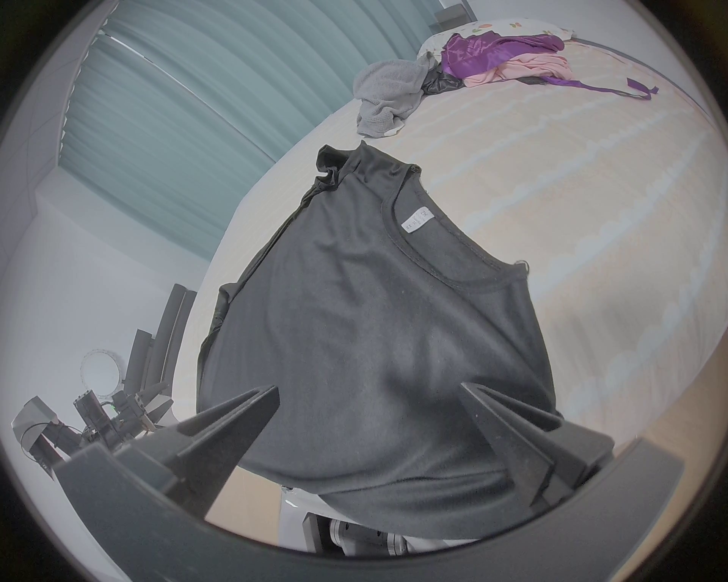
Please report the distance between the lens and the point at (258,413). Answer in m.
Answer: about 0.073 m
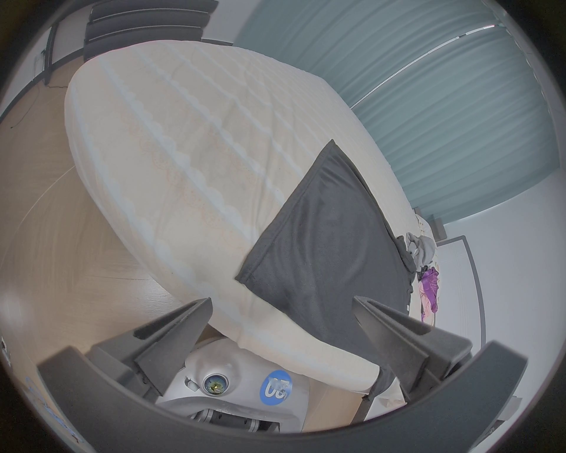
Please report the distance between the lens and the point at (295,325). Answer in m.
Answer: about 0.165 m
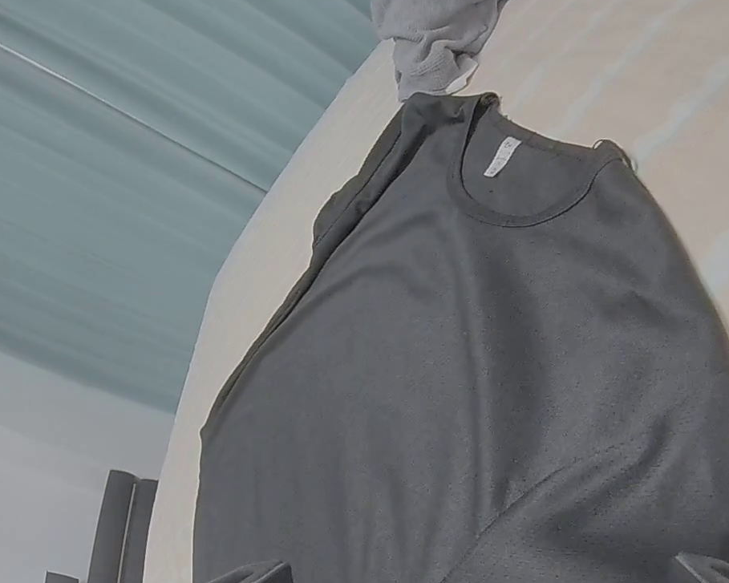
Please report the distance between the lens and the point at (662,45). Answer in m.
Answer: about 0.196 m
